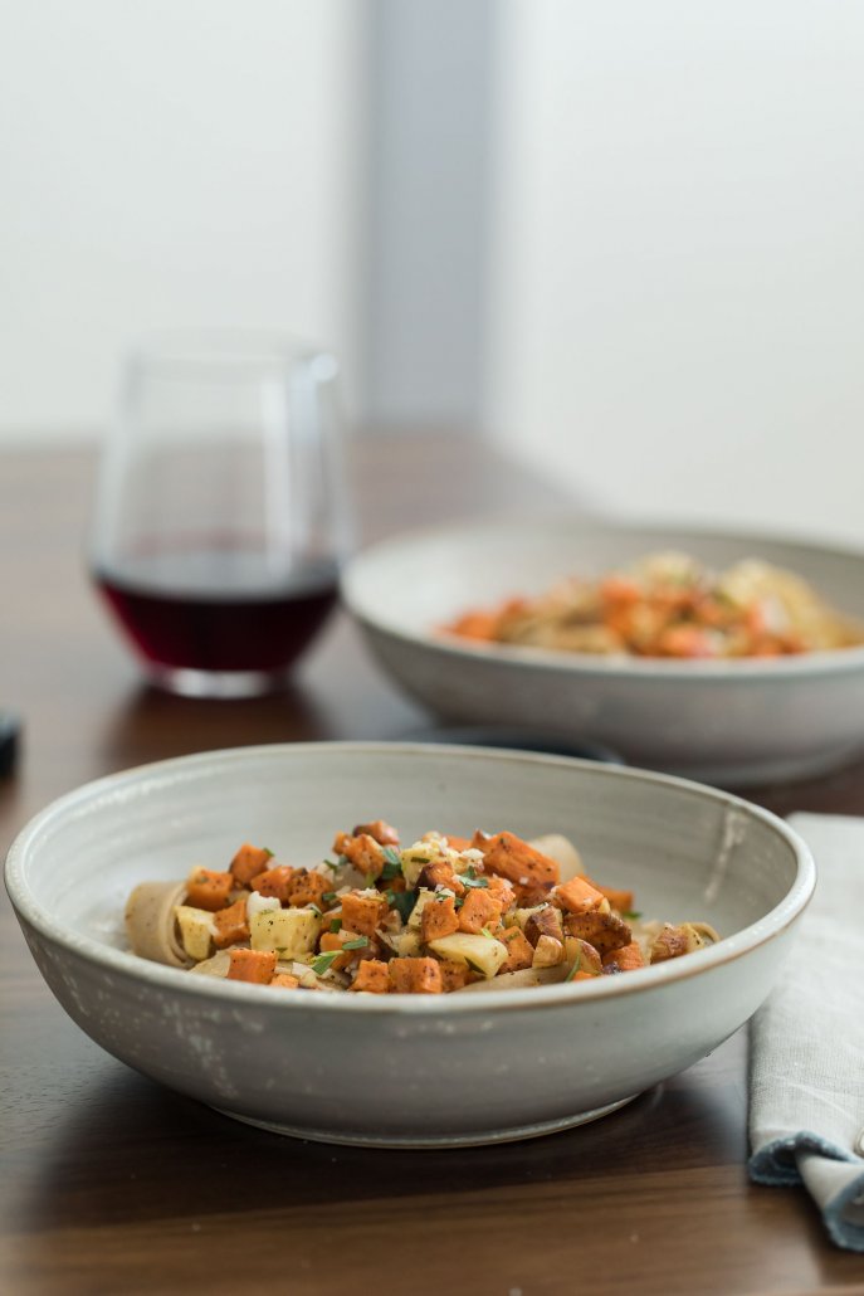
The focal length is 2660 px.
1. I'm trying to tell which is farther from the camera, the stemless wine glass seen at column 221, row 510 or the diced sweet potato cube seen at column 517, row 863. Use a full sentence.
In terms of distance to the camera, between the stemless wine glass seen at column 221, row 510 and the diced sweet potato cube seen at column 517, row 863 the larger belongs to the stemless wine glass.
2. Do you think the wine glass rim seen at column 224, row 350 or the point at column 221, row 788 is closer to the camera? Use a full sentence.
Between the wine glass rim seen at column 224, row 350 and the point at column 221, row 788, the one that comes first in depth is the point at column 221, row 788.
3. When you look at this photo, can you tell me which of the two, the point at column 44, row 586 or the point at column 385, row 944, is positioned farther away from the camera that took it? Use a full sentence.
For the point at column 44, row 586 versus the point at column 385, row 944, the deeper object is the point at column 44, row 586.
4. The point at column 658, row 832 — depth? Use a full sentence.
The distance between the lens and the point at column 658, row 832 is 68.8 centimetres.
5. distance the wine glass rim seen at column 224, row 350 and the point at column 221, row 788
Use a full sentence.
A string stretched from the wine glass rim seen at column 224, row 350 to the point at column 221, row 788 would measure 30.0 centimetres.
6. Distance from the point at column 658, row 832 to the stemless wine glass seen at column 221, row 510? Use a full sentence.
The actual distance between the stemless wine glass seen at column 221, row 510 and the point at column 658, row 832 is close to 29.4 centimetres.
